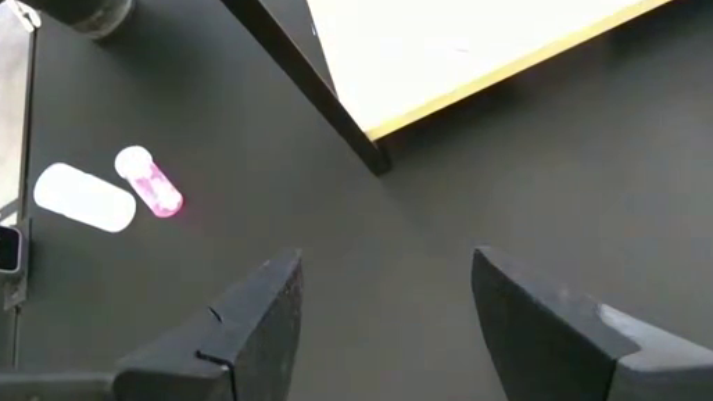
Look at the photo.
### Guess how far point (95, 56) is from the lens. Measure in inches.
18.0

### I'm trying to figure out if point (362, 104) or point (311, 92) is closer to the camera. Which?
point (311, 92)

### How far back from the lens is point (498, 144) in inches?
10.0

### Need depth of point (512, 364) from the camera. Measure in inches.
3.4

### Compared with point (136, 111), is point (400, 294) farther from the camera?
No

